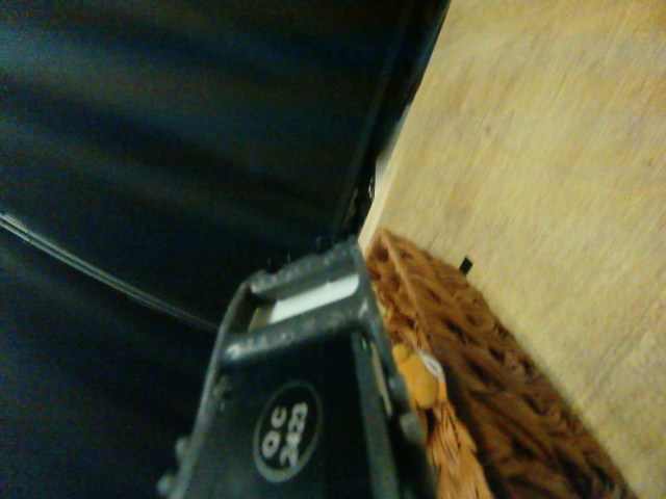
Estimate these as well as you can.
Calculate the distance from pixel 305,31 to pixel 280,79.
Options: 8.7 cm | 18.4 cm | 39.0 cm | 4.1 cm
8.7 cm
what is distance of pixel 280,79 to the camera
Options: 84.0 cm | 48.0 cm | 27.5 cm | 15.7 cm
48.0 cm
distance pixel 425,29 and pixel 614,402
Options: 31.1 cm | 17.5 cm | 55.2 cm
55.2 cm
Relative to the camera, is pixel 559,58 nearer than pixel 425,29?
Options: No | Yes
Yes
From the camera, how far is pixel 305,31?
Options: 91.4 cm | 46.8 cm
46.8 cm
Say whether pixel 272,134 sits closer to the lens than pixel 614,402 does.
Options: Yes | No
No
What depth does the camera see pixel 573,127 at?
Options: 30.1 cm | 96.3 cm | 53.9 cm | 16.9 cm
16.9 cm
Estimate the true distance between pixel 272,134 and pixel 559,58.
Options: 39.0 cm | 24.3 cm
39.0 cm
